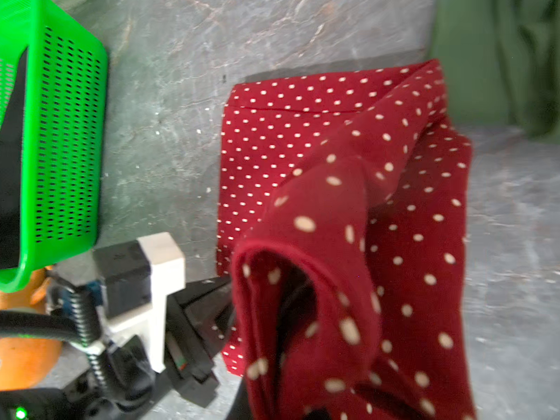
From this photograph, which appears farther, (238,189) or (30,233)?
(30,233)

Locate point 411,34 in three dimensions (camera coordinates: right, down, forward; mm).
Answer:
(109, -135, 194)

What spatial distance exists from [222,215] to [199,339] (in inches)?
4.30

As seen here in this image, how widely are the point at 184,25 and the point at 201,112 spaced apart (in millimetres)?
107

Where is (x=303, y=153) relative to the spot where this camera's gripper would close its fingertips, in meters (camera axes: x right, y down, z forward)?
(0.020, -0.098, 0.117)

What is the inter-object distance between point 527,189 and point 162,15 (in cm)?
42.2

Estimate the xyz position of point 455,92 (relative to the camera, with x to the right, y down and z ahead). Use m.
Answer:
(0.130, -0.081, 0.174)

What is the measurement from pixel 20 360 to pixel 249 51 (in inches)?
20.15

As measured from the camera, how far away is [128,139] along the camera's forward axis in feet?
1.114

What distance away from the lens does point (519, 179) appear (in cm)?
16.8

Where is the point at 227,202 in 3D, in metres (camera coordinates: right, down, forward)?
(-0.055, -0.007, 0.246)

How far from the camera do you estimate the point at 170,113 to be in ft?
1.003

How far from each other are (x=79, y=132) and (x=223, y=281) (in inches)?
11.10

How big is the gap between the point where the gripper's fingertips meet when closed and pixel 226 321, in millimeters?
135

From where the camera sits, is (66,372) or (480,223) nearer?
(480,223)

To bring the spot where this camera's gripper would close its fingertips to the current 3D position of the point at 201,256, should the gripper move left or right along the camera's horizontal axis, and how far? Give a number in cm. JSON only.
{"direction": "left", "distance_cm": 9.7}

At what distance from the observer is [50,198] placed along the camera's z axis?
292 mm

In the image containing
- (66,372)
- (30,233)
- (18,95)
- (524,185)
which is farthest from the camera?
(66,372)

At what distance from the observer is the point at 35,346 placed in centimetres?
35.8

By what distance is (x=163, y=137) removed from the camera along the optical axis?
31.2 cm

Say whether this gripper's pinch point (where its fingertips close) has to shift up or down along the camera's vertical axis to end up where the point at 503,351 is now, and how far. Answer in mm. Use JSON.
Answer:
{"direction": "down", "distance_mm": 47}

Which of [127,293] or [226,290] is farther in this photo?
[226,290]

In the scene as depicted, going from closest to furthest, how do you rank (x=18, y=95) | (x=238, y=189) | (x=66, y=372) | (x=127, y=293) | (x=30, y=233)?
(x=127, y=293), (x=238, y=189), (x=30, y=233), (x=18, y=95), (x=66, y=372)

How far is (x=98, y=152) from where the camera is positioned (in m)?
0.349

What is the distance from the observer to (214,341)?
0.198 m

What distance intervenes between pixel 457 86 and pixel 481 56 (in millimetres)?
22

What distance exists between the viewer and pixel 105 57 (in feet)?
1.128
